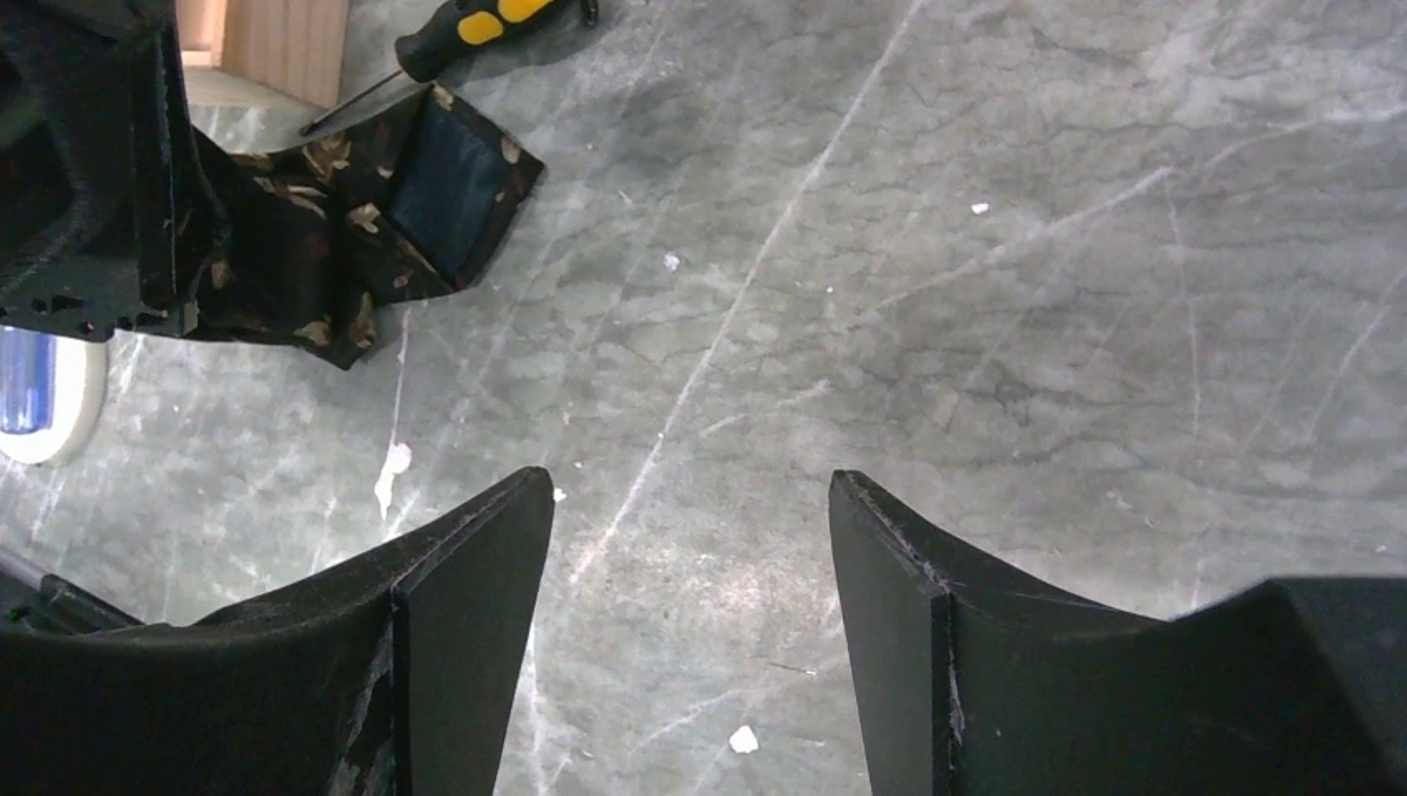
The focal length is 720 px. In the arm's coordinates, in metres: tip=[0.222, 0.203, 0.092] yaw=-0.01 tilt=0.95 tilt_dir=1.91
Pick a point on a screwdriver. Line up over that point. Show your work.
Screwdriver: at (442, 45)
Spot straight below the gripper: (815, 455)
Error right in the picture ≈ -0.134 m
Error up in the picture ≈ 0.148 m
Picture right, in the arm's axes = (cos(yaw), sin(yaw)) = (cos(-0.01), sin(-0.01)) = (1.000, -0.010)
Picture up, in the arm's axes = (-sin(yaw), cos(yaw)) = (0.010, 1.000)
Move = error right × picture right + error up × picture up = -0.134 × (1.000, -0.010) + 0.148 × (0.010, 1.000) = (-0.133, 0.149) m
Target = tip + move = (0.222, 0.203) + (-0.133, 0.149) = (0.089, 0.352) m
Length of the move = √((-0.133)² + 0.149²) = 0.200 m
Already lined up (within 0.02 m)? 0.200 ≥ 0.02, so no
